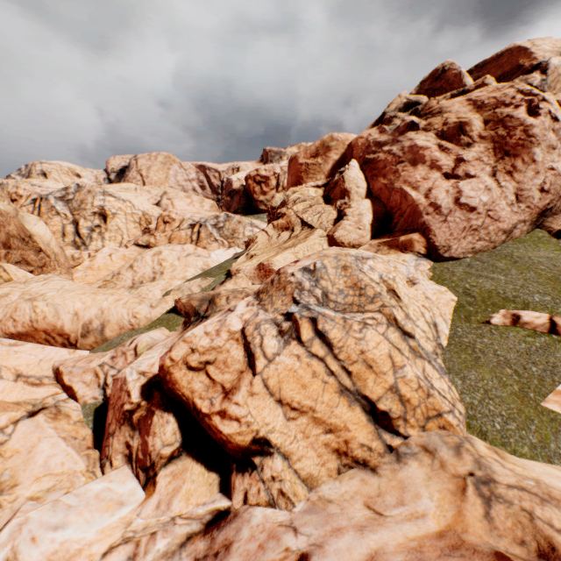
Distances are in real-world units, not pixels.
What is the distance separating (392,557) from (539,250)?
914 cm

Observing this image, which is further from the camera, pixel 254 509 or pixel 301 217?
pixel 301 217

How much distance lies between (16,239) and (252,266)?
18659 millimetres

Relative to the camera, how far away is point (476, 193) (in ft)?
29.8

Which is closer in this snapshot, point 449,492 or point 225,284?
point 449,492

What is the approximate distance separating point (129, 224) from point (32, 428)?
135 ft

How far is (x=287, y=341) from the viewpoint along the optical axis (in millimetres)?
5457

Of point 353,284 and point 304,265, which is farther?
point 304,265

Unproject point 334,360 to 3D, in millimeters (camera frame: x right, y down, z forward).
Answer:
(1035, 1540, 5387)

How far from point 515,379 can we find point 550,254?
452cm

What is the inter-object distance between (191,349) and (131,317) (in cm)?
545

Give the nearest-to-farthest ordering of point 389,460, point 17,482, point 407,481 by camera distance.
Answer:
point 407,481, point 389,460, point 17,482

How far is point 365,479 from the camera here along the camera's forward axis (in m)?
4.83

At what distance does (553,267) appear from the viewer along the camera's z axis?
7672 millimetres

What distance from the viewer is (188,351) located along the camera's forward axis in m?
5.62

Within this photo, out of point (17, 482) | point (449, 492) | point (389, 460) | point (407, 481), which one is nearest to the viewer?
point (449, 492)

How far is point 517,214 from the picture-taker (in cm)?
898

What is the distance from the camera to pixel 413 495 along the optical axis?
4301 mm

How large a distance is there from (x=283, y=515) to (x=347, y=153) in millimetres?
14796

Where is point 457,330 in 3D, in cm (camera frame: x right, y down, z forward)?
(449, 128, 713)

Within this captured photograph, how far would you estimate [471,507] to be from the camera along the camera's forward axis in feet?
12.8

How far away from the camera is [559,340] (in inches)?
246

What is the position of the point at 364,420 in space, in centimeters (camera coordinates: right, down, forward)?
(156, 261, 524)
